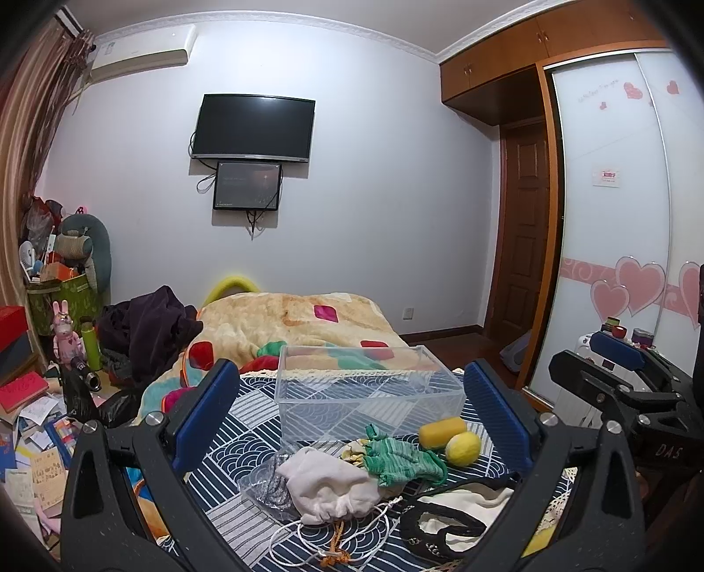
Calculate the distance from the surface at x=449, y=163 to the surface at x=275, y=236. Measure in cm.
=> 146
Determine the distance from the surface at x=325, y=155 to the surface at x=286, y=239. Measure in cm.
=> 60
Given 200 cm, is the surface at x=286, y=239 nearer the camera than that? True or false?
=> True
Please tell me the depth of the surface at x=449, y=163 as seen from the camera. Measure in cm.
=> 193
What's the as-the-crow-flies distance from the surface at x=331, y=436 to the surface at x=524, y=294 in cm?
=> 214
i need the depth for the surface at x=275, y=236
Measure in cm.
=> 160
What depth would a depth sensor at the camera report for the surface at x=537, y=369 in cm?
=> 120
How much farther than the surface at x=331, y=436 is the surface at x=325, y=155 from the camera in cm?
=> 129
